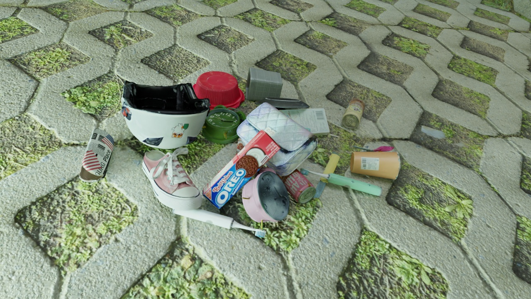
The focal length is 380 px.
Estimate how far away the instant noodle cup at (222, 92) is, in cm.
128.6
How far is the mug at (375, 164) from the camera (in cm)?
106.6
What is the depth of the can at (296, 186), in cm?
98.9
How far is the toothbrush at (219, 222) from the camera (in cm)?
87.3
